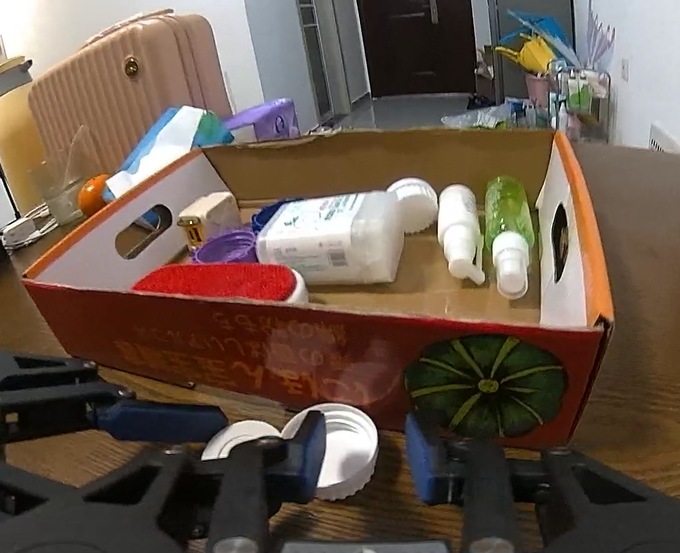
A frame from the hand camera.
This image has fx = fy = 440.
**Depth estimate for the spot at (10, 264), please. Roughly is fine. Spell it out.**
Fifty centimetres.

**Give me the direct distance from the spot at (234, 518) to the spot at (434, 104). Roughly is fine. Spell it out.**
Four hundred forty-three centimetres.

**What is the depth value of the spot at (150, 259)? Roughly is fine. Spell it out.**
Thirty-three centimetres.

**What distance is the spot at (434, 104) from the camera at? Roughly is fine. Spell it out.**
Four hundred two centimetres.

